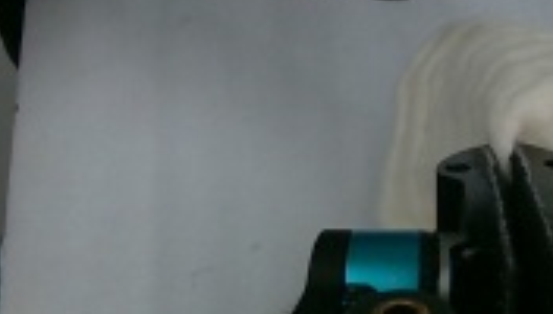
1. how far away is the surface at (325, 54) from the camera in this shot
9.2in
2. The surface at (450, 17) vs the surface at (388, 299): is the first one nearer the camera? True or false?
False
3. what depth is the surface at (36, 155) at
9.7in
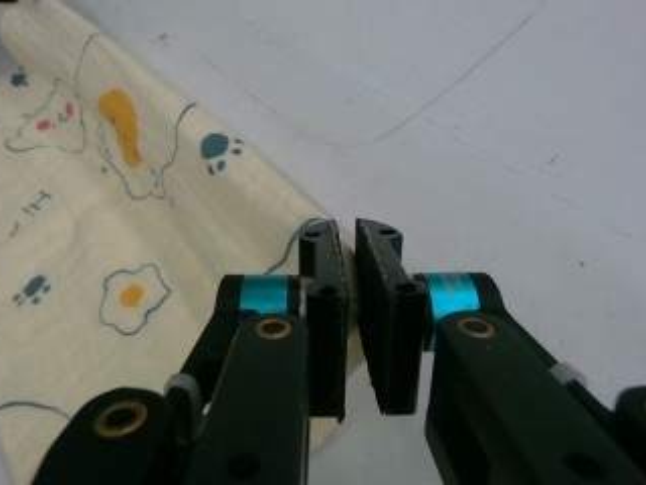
4. how far away is the surface at (233, 245) from the camera in this shot
6.2in
5. The surface at (77, 122) vs the surface at (77, 370): is the first one nearer the camera? True or false?
False
6. what depth is the surface at (513, 71) at
7.5in
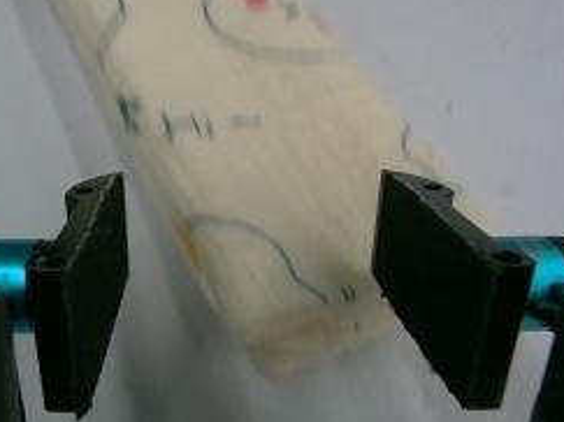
7. how far away is the surface at (456, 93) from the camera in this shot
6.7in
8. The surface at (63, 100) vs the surface at (409, 244): is the first one nearer the camera? True or false?
False
9. what depth is the surface at (73, 267) at
2.6in
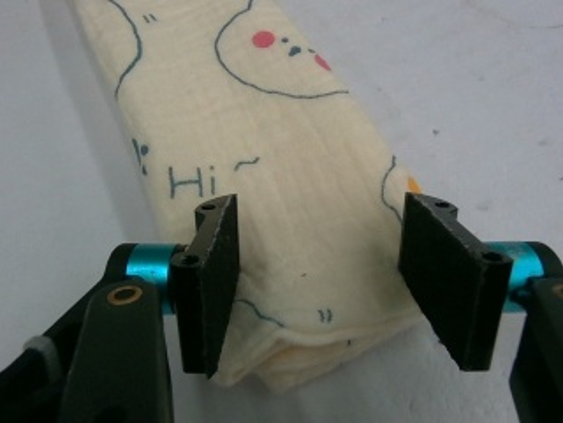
10. how far away is the surface at (321, 187) from the camera in this shot
4.0in
11. The surface at (252, 341) vs the surface at (88, 251): is the first one nearer the camera? True or false?
True
12. what depth is the surface at (125, 30) at
5.8in
